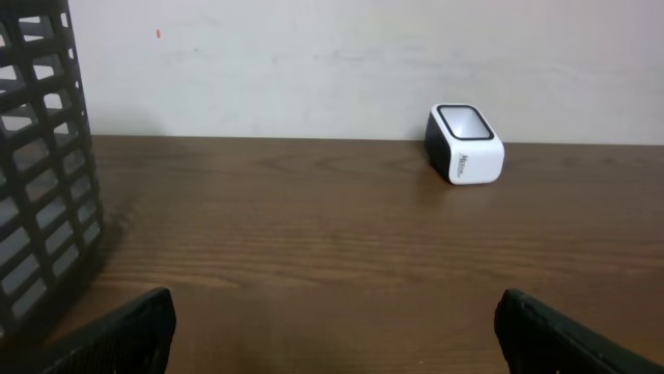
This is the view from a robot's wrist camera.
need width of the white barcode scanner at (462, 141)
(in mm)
117
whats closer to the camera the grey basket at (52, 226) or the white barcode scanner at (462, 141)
grey basket
